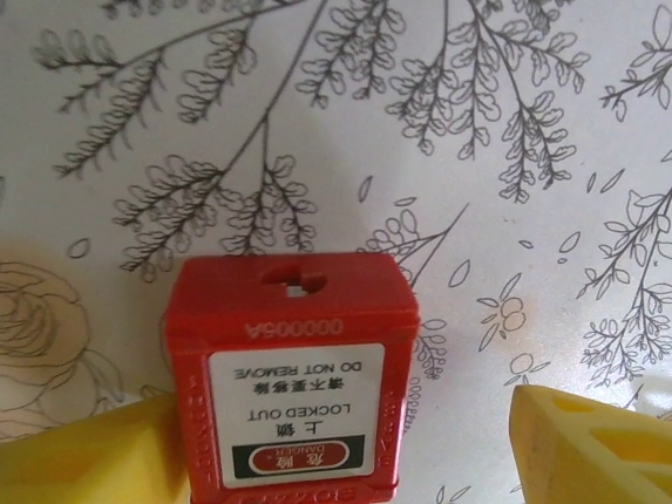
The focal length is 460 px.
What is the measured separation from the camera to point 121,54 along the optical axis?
67 mm

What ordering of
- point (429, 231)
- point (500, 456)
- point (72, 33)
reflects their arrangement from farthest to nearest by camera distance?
1. point (500, 456)
2. point (429, 231)
3. point (72, 33)

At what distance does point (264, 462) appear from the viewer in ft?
0.26

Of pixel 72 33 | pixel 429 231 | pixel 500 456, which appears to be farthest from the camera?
pixel 500 456

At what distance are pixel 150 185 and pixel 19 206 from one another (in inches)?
0.85

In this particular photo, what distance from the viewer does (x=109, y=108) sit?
70 mm

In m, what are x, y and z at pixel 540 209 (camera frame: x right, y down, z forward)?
(0.040, -0.008, 0.088)

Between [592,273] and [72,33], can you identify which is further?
[592,273]

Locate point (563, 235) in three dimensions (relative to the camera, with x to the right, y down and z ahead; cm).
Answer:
(4.6, -0.3, 9.1)

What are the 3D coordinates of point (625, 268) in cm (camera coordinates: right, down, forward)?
(6.3, 0.4, 9.7)

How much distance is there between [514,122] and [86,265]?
0.08 meters

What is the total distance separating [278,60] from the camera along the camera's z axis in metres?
0.07

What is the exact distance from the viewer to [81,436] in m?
0.07

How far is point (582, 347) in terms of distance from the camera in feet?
0.34

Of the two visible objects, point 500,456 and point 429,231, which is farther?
point 500,456

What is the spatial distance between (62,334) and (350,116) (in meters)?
0.07

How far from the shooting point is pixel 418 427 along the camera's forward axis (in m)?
0.11

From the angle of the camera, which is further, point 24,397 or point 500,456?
point 500,456

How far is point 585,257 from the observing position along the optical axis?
94mm

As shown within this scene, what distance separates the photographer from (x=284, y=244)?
84 millimetres

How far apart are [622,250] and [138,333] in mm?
100

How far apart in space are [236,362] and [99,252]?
0.110 ft

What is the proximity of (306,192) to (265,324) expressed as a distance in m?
0.03
